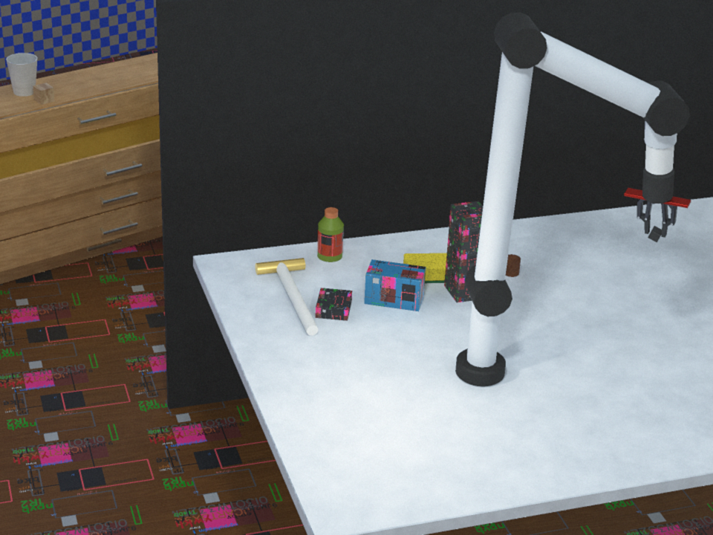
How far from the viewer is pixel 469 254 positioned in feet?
10.324

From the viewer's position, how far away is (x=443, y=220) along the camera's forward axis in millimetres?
3878

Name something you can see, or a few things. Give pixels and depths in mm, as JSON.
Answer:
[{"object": "cylinder", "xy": [512, 265], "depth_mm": 3294}]

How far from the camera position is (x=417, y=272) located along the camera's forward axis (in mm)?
3157

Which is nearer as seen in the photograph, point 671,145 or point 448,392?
point 671,145

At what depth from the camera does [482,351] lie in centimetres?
289.9

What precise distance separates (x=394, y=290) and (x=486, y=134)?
0.794m

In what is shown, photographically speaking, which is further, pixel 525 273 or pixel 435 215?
pixel 435 215

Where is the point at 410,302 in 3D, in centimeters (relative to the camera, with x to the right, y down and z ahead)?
(11.6, 7.6, 315.4)

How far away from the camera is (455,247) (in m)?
3.163

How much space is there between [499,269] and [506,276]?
50.7 centimetres

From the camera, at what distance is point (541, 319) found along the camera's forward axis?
124.11 inches

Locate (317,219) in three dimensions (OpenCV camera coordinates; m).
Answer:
(-0.101, -0.123, 3.759)

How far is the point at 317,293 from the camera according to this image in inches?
126.35

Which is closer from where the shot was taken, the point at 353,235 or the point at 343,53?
the point at 343,53

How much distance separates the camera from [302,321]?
3077mm

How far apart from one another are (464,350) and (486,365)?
0.072 meters

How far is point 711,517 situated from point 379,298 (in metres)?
1.086
